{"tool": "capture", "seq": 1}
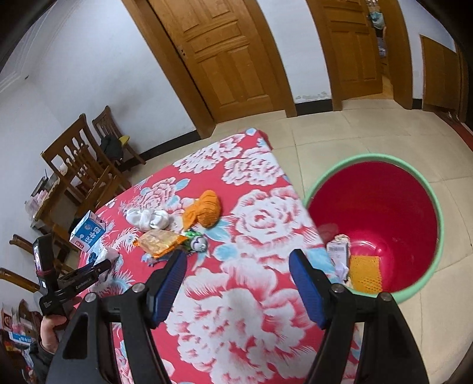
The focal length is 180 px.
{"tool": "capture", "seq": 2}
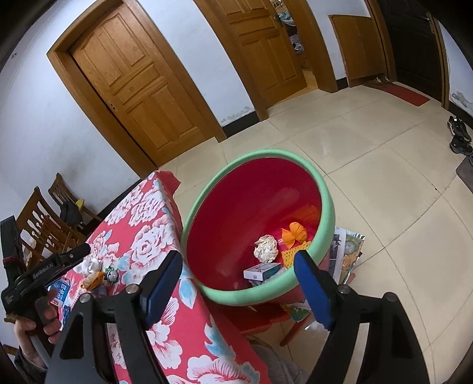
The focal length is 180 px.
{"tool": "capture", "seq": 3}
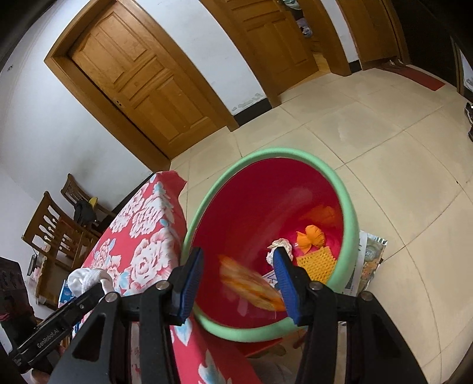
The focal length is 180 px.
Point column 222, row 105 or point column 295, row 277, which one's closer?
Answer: Point column 295, row 277.
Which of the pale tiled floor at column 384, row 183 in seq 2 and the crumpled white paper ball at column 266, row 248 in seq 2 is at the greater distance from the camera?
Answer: The pale tiled floor.
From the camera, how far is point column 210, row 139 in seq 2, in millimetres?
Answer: 1792 millimetres.
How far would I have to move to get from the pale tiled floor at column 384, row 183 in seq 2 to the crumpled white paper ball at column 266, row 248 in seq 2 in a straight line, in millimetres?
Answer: 742 millimetres.
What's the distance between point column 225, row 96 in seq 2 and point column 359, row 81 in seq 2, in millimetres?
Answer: 1578 millimetres.
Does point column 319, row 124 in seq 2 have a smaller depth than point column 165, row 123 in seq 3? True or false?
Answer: True.
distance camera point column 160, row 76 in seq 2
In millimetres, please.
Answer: 1271 millimetres.
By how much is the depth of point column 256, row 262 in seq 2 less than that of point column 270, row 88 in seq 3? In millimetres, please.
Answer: 887 millimetres.
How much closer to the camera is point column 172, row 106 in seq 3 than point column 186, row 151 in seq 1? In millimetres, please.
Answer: 259 millimetres.
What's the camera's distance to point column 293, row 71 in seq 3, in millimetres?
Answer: 1469 millimetres.
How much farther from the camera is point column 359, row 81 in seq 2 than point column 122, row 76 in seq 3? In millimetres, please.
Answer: 192 millimetres.
